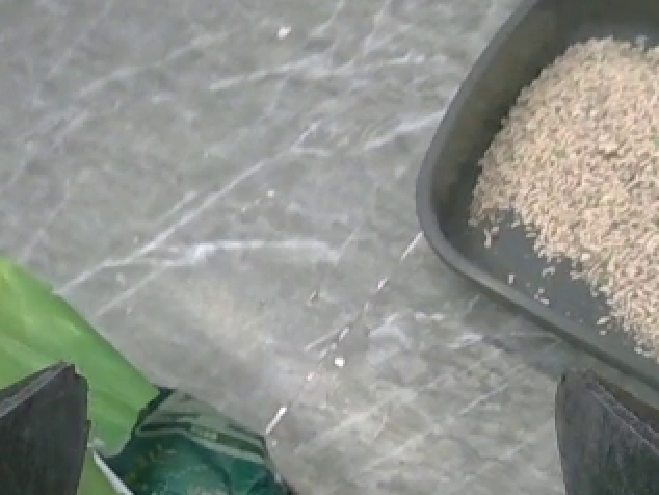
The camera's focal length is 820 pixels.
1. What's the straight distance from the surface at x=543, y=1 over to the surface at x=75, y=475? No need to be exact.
approx. 455 mm
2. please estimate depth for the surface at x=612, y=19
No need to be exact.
approx. 550 mm
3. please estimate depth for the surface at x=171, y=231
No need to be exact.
approx. 551 mm
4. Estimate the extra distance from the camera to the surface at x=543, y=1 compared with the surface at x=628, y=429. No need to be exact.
approx. 407 mm
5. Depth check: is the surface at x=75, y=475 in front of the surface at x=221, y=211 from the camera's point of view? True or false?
true
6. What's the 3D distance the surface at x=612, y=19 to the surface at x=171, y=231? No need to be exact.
approx. 329 mm
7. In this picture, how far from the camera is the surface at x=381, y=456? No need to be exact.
approx. 464 mm
